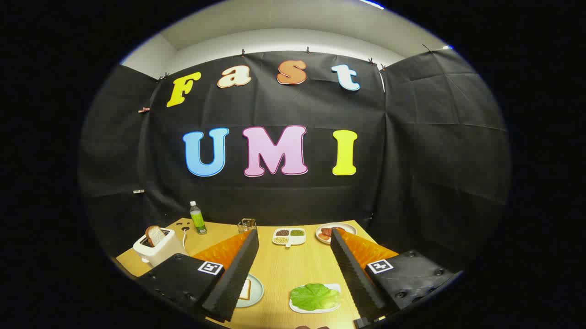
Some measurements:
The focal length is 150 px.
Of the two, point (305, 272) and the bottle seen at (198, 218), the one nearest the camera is point (305, 272).
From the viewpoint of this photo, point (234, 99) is 32 inches away.
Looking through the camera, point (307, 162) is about 34 inches away.
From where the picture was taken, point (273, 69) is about 32 inches away.
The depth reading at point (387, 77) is 33 inches.
